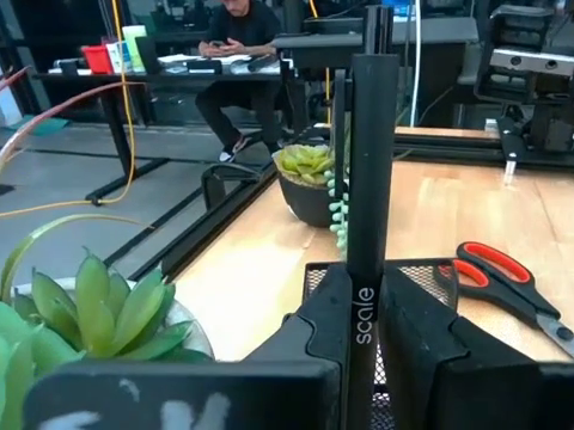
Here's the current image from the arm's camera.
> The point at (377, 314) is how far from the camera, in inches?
about 3.7 inches
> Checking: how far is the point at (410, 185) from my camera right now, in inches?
about 16.2 inches
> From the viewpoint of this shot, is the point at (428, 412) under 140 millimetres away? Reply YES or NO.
YES
